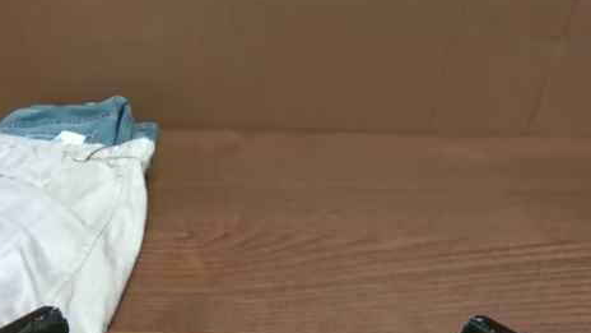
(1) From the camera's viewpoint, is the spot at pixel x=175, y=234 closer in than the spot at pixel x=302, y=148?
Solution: yes
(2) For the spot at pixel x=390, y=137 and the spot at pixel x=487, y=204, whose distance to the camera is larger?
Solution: the spot at pixel x=390, y=137
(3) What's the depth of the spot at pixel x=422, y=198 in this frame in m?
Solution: about 0.48 metres
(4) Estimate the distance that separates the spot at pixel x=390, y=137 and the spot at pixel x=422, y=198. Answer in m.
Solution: about 0.17 metres
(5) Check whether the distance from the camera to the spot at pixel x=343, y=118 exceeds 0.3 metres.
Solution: yes
